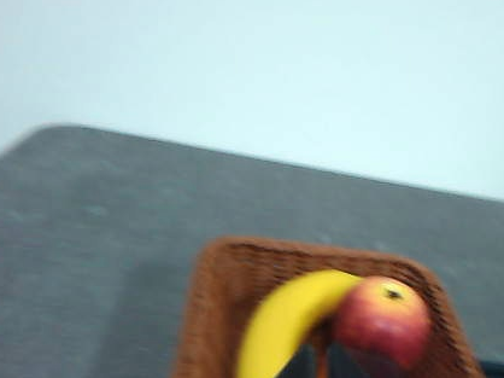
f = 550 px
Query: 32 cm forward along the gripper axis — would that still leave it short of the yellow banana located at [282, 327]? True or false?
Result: false
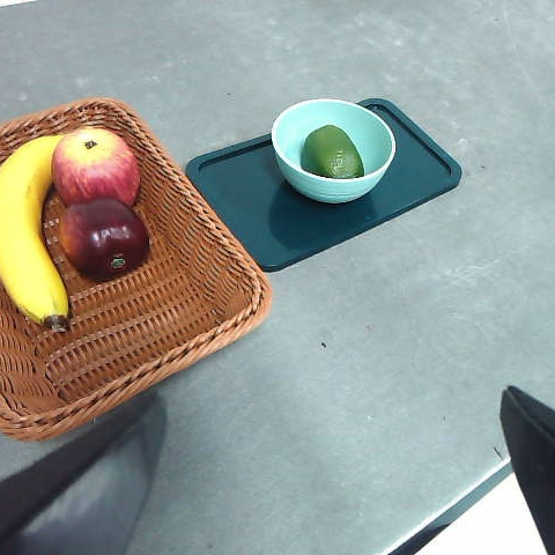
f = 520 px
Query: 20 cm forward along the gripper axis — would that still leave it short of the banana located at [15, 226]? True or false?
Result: true
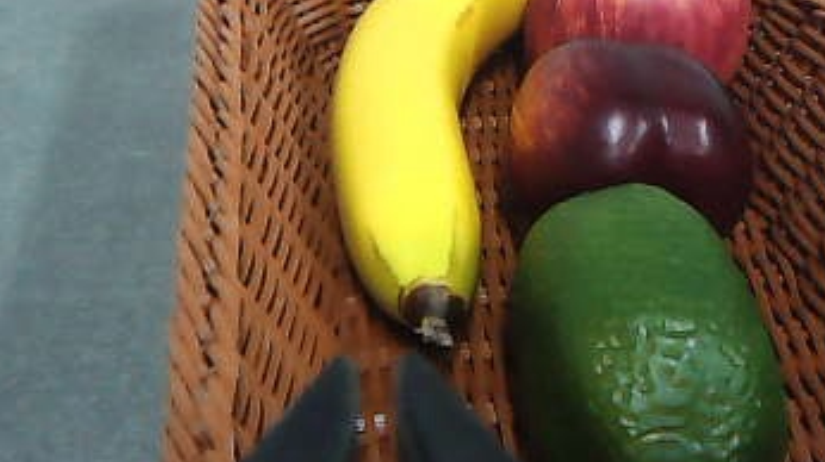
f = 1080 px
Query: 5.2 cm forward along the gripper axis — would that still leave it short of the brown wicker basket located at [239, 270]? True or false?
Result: true
